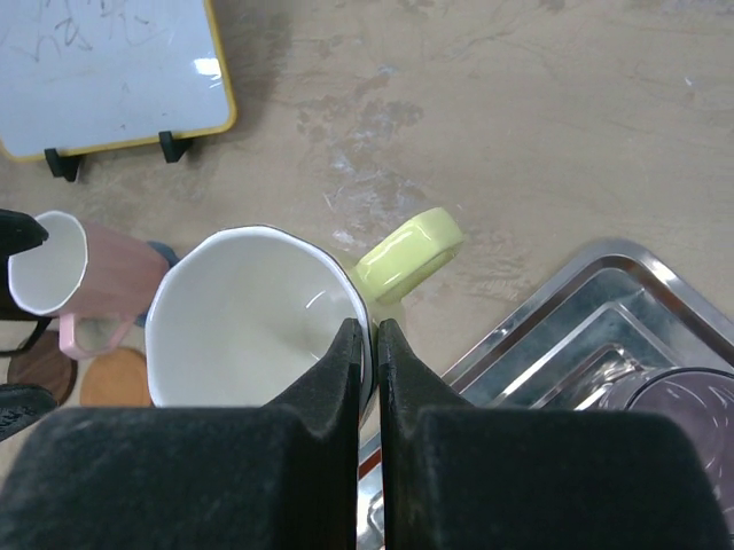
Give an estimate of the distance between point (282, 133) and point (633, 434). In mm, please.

Around 466 millimeters

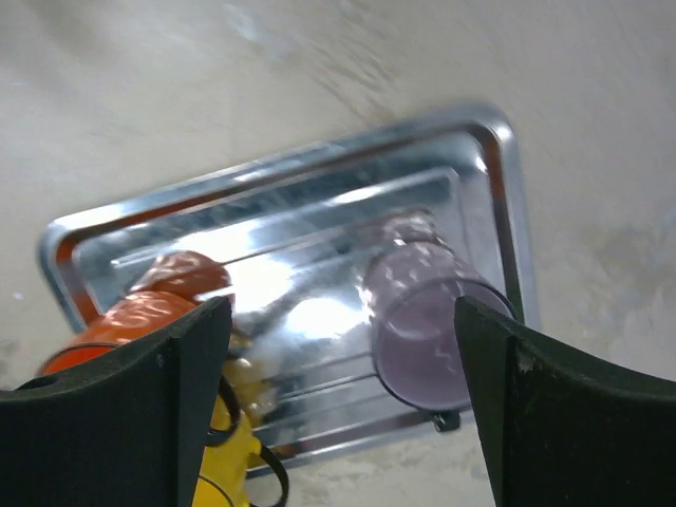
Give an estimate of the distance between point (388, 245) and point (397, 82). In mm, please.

Around 114 millimeters

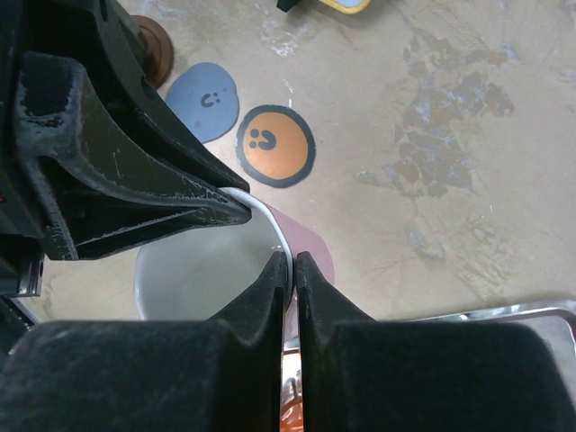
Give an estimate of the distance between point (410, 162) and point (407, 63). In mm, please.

Around 103 millimeters

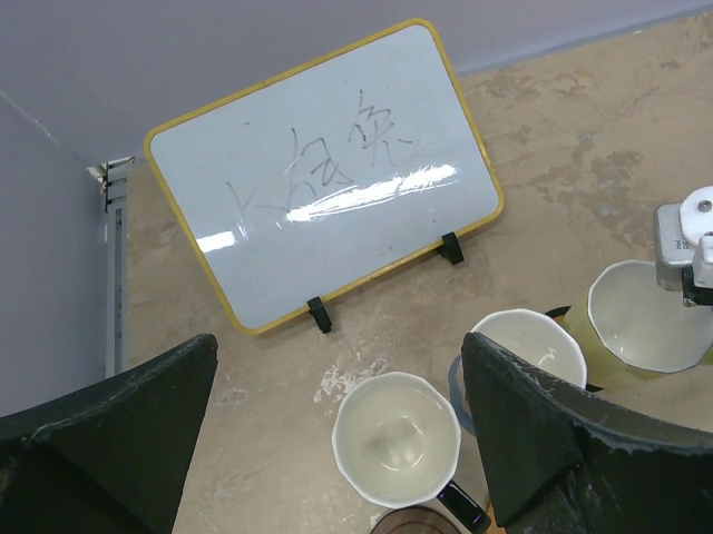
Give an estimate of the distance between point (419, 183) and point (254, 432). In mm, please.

Around 288 millimeters

